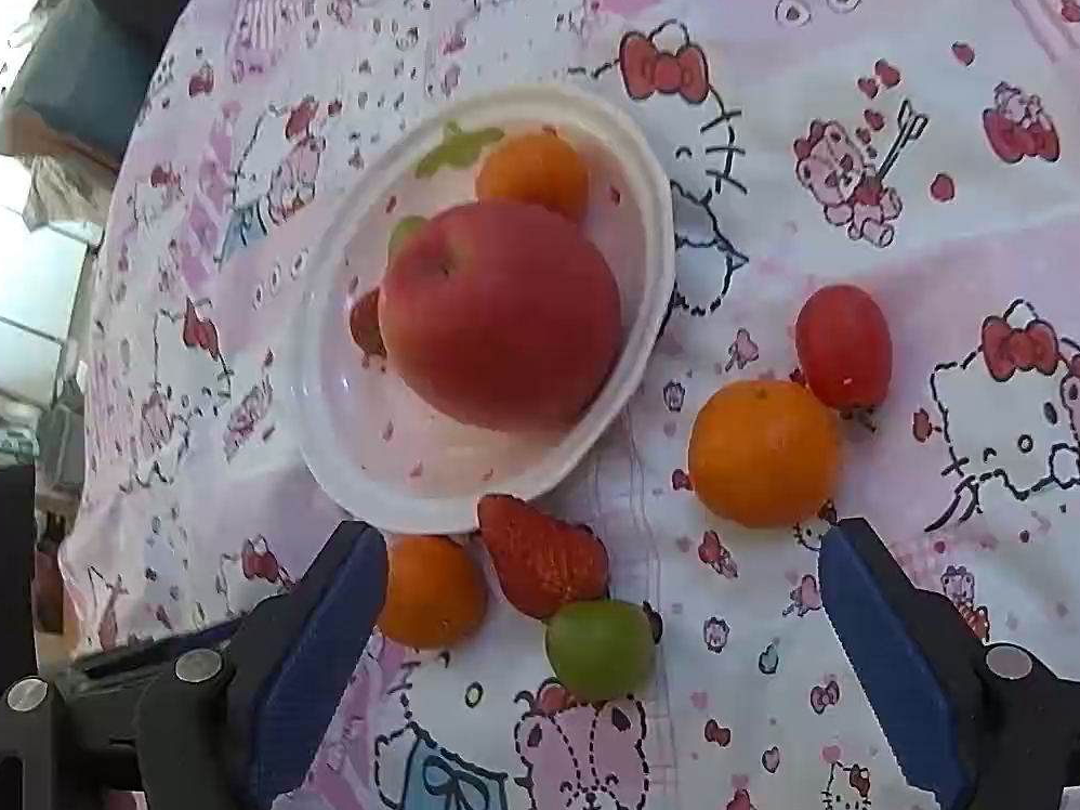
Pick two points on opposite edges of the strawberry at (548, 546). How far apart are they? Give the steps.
True size ≈ 3.4 cm
Endpoints: (491, 567), (591, 531)
Size in the image = √((591 − 491)² + (567 − 531)²) = 106 px
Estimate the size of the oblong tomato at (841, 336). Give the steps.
True size ≈ 3.6 cm
Endpoints: (832, 285), (856, 411)
Size in the image = √((856 − 832)² + (411 − 285)²) = 128 px
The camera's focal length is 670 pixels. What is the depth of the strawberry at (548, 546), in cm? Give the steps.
Depth = focal length × true size / size in the image = 670 × 3.4 / 106 = 21.5 cm
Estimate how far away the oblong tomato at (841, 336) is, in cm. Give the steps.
Depth = focal length × true size / size in the image = 670 × 3.6 / 128 = 18.8 cm
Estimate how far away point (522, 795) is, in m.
0.182
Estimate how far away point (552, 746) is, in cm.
18.6
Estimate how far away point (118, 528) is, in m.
0.338
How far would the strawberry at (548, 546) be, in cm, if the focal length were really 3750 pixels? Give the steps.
Depth = focal length × true size / size in the image = 3750 × 3.4 / 106 = 120.3 cm
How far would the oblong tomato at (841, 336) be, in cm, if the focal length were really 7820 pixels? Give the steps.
Depth = focal length × true size / size in the image = 7820 × 3.6 / 128 = 219.9 cm
